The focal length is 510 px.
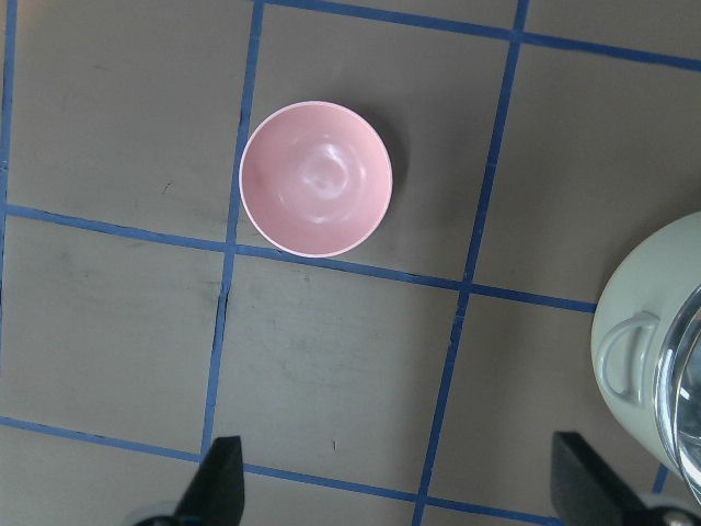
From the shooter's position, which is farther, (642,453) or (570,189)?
(642,453)

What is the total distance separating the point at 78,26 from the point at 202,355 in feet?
1.123

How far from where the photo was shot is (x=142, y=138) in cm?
49.5

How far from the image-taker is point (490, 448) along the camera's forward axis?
52.9 cm

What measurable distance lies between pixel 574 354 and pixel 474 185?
197mm

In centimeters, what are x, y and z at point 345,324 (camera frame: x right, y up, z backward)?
(-1.0, -6.4, -51.6)

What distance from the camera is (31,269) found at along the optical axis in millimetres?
525

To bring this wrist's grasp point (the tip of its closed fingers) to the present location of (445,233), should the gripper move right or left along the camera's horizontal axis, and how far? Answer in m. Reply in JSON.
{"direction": "right", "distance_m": 0.076}

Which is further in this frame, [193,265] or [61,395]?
[61,395]

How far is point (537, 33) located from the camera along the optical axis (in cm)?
45.9

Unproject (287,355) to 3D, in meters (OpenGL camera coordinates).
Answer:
(-0.070, -0.097, -0.525)

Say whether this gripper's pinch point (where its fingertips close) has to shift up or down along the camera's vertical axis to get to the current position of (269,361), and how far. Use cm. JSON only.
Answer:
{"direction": "down", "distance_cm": 4.5}

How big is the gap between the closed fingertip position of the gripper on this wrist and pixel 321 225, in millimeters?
339

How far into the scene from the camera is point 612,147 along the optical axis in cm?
47.2

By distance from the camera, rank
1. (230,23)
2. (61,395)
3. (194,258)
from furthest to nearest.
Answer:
1. (61,395)
2. (194,258)
3. (230,23)

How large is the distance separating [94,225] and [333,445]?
0.336 meters

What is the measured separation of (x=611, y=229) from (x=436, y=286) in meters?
0.175

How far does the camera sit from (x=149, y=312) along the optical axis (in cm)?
52.6

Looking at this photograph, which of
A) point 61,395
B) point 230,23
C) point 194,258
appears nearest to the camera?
point 230,23

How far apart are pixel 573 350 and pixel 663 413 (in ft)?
0.429

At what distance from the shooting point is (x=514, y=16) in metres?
0.458

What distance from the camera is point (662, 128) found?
466 millimetres

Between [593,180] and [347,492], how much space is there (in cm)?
40.7

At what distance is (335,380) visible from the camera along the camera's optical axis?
527 millimetres

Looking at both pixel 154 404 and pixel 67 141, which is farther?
pixel 154 404

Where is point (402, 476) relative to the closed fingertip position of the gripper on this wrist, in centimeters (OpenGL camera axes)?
(3.9, -17.0, -38.0)

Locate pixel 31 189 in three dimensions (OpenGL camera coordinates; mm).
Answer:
(-328, 74, -510)
